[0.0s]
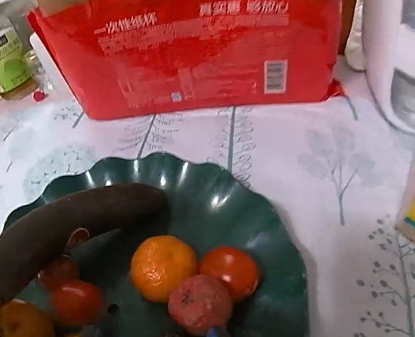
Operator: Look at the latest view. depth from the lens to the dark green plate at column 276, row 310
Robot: About 16.2 centimetres.
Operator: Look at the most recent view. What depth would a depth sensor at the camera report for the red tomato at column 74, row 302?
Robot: About 16.3 centimetres.
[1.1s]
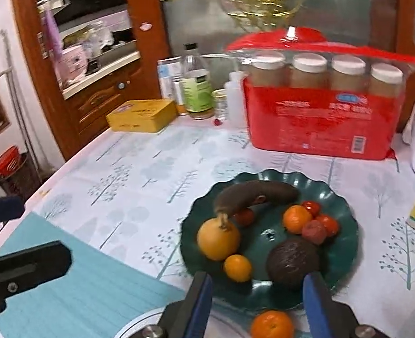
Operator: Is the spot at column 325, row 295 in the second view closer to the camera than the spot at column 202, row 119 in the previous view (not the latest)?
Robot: Yes.
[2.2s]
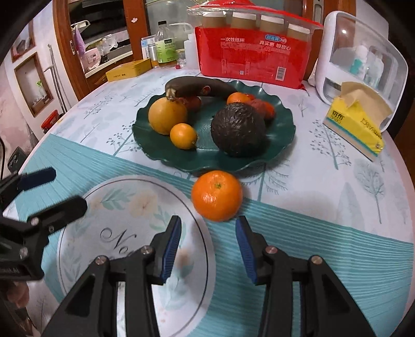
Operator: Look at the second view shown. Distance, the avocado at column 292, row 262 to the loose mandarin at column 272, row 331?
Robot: About 7.7 centimetres.
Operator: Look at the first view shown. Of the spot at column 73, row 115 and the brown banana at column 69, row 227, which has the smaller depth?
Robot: The brown banana at column 69, row 227.
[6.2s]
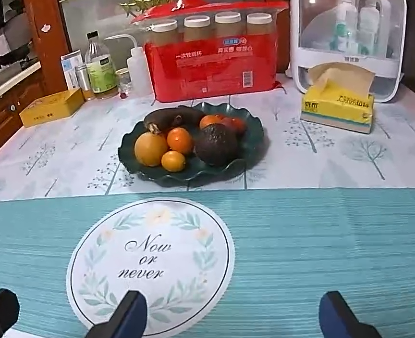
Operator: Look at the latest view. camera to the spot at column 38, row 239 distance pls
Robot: About 36.8 centimetres.
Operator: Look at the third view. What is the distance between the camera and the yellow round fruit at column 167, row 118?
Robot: About 18.7 centimetres.
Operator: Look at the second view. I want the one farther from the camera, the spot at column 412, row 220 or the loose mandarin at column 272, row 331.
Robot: The spot at column 412, row 220.
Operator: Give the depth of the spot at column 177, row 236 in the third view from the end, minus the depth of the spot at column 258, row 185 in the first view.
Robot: 14.9 centimetres.
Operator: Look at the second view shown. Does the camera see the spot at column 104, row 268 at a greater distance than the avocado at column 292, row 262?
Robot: Yes.
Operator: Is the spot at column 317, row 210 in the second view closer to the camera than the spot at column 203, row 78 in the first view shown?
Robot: No.
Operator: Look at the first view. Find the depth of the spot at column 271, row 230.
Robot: About 19.3 centimetres.
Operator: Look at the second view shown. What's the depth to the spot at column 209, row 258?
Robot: About 33.6 centimetres.
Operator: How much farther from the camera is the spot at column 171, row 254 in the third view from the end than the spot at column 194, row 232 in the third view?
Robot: 23.4 centimetres.
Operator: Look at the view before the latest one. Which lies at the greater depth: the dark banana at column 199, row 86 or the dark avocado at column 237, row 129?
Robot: The dark banana.
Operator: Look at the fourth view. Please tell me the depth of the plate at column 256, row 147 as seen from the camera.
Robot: About 47.3 centimetres.
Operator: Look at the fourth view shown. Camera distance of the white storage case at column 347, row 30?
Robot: About 58.8 centimetres.
